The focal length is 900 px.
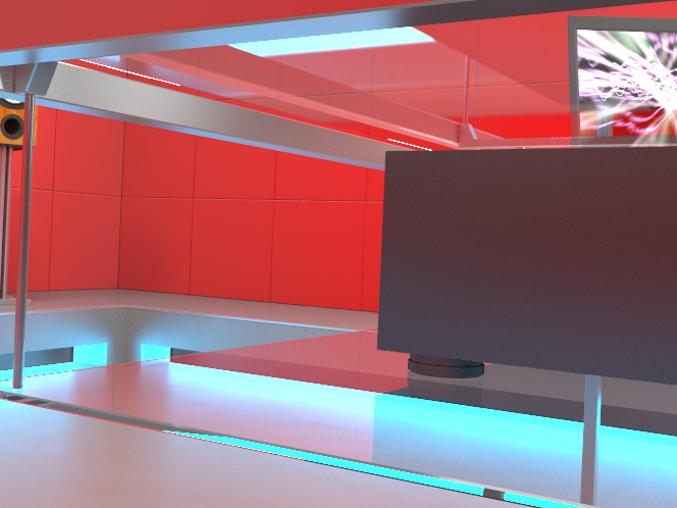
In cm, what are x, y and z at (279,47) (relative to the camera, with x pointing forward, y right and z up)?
(53, -3, 12)

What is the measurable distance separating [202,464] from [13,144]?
1.86m

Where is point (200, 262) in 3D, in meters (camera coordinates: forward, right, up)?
(4.59, -0.71, -0.04)

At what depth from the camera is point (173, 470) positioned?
2.16 meters

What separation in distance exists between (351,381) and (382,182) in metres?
3.52

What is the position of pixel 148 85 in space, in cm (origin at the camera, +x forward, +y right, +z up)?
(61, -13, 12)

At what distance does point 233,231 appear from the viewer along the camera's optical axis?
4.49 meters

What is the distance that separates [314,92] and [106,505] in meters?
1.41

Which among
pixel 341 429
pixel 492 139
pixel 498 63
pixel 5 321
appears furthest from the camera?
pixel 5 321

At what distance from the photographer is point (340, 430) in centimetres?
44

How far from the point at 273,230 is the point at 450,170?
3778 millimetres

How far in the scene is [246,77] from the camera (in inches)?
24.9

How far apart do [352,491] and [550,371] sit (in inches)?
57.4

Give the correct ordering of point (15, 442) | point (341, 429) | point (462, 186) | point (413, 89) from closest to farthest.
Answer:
1. point (341, 429)
2. point (462, 186)
3. point (413, 89)
4. point (15, 442)

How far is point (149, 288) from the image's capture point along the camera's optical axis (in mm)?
4758

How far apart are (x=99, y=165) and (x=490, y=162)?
4.33 m

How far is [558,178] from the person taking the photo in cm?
59

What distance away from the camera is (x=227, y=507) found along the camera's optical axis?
190cm

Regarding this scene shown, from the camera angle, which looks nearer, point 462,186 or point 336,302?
point 462,186

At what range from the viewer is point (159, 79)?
0.65 meters

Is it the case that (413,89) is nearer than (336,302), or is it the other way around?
(413,89)

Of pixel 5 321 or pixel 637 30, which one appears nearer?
pixel 637 30

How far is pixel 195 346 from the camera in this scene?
3604 mm
